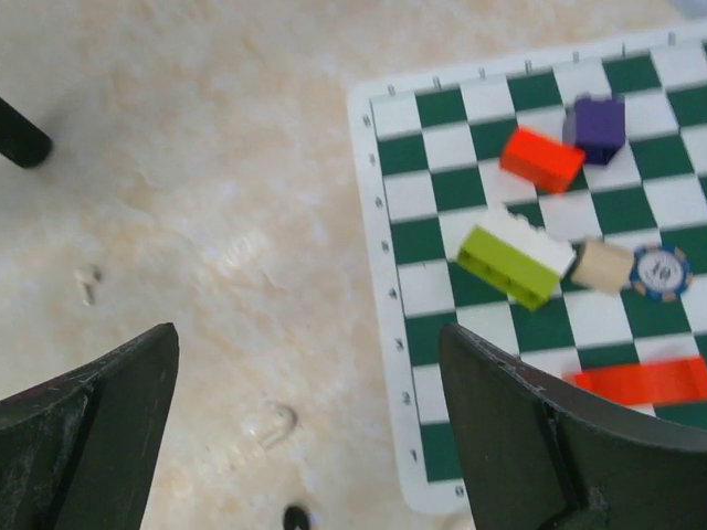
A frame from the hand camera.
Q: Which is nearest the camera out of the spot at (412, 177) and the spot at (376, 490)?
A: the spot at (376, 490)
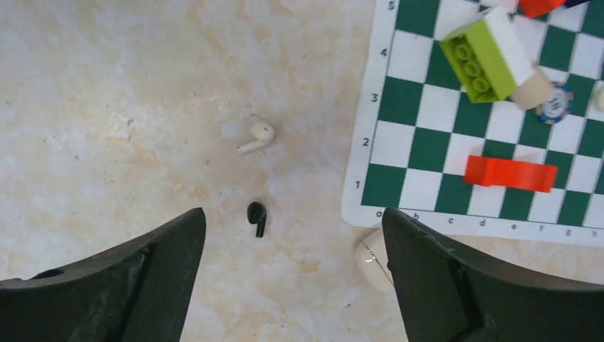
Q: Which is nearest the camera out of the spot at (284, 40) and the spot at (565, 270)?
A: the spot at (284, 40)
